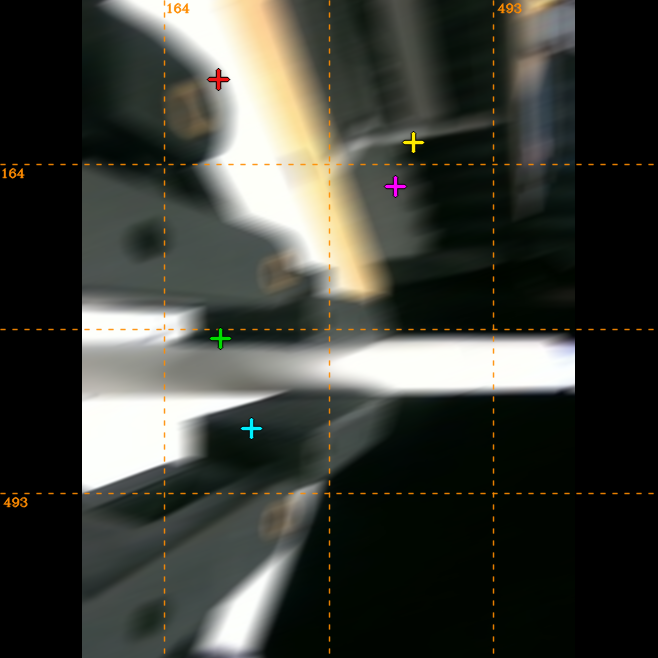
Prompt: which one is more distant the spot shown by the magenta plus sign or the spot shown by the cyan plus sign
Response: The spot shown by the magenta plus sign.

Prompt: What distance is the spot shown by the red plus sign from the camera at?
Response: 32.8 cm.

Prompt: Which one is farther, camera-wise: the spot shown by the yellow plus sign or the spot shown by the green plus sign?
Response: The spot shown by the yellow plus sign.

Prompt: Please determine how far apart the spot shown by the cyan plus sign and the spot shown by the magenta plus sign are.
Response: 224.4 cm.

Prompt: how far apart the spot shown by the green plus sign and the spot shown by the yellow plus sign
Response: 230.9 cm.

